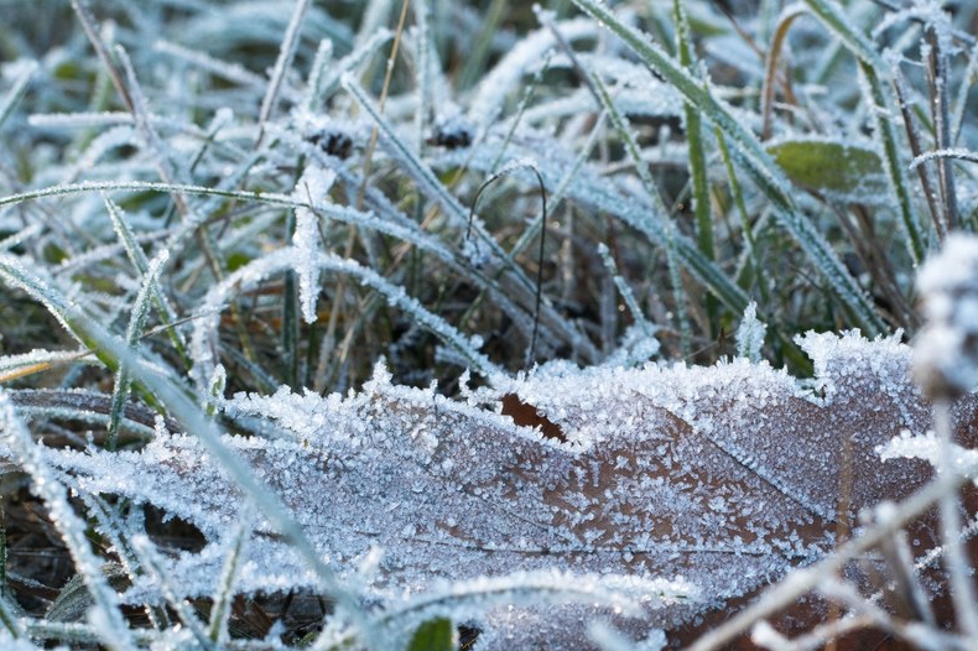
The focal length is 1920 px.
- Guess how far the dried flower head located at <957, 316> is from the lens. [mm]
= 179
